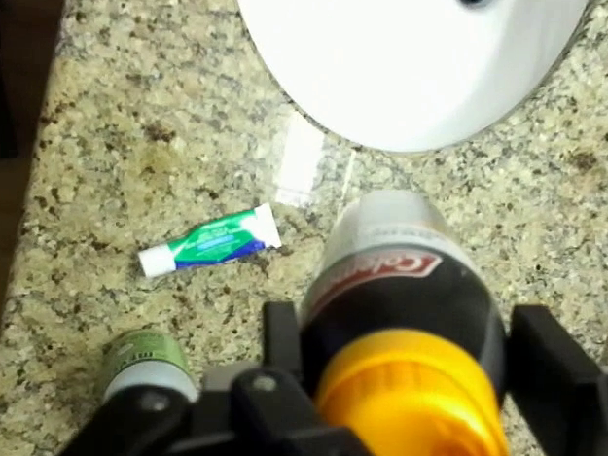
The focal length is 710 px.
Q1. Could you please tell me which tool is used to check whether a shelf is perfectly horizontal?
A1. A spirit level.

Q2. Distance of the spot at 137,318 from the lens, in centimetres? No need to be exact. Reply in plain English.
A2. Maybe 59 centimeters.

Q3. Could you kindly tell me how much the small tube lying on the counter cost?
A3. Sorry, the photo can't show its price.

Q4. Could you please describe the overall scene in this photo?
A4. A dark gripper is holding a bottle with a yellow-orange cap above a speckled granite-like countertop. A small green, blue and white tube lies on the counter, with a green container with a white top near the lower left. Part of a white, rounded object is visible at the top.

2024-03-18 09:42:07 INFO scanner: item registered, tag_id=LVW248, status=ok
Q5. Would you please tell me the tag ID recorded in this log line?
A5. LVW248

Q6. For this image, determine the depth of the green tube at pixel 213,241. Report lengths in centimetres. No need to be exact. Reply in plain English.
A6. Estimated at 58 centimeters.

